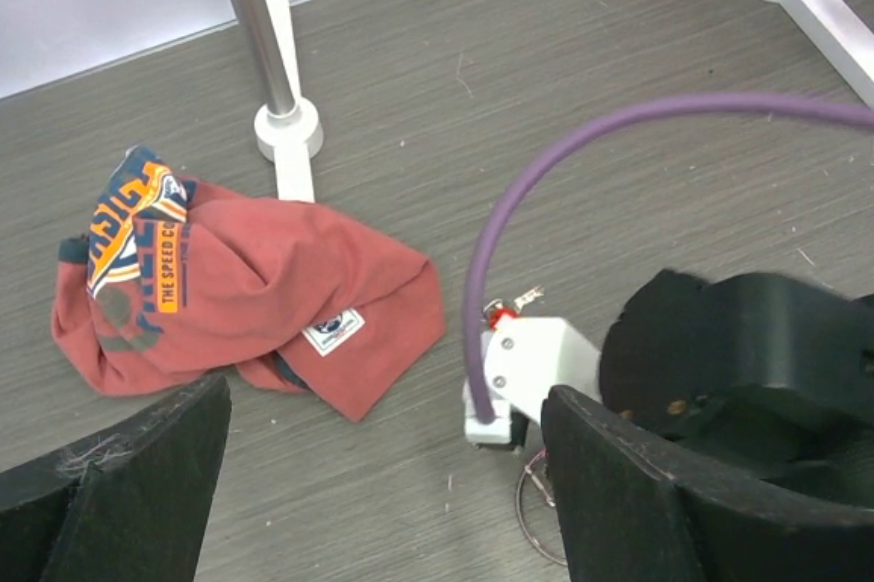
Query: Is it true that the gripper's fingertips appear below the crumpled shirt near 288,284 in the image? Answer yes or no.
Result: Yes
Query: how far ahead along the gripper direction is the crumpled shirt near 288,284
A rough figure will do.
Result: 7in
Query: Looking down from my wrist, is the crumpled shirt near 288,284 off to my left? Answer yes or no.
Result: Yes
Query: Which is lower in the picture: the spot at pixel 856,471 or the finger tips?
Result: The spot at pixel 856,471
